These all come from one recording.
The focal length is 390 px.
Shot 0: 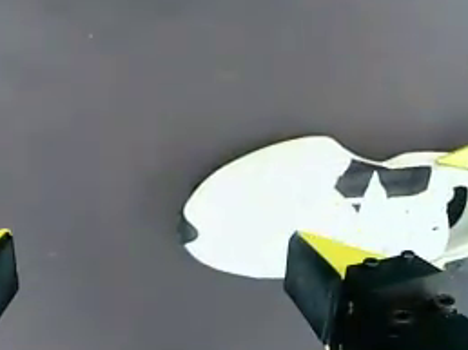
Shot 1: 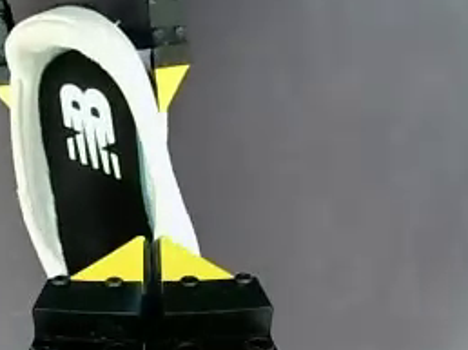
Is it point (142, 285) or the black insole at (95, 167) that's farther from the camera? the black insole at (95, 167)
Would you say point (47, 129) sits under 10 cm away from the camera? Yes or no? no
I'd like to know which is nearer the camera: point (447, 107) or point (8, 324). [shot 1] point (8, 324)
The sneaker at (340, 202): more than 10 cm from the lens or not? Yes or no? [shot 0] yes
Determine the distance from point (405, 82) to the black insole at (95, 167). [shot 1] 25.1 cm
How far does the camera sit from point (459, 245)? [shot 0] 30.3 cm
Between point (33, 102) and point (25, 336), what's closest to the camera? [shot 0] point (33, 102)
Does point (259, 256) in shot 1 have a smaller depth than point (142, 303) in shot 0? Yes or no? yes
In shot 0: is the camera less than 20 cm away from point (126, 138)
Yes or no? no
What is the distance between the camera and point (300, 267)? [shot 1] 29.4 cm
